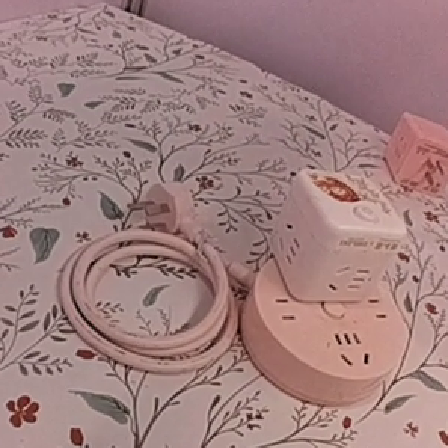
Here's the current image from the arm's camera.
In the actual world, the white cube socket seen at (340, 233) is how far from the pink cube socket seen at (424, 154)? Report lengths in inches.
Somewhere around 11.2in.
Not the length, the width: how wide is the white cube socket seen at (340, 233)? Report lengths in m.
My estimate is 0.071m.
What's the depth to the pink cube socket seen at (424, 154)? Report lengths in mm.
Maybe 475mm.
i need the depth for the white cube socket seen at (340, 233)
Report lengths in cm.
I'd say 25.8cm.
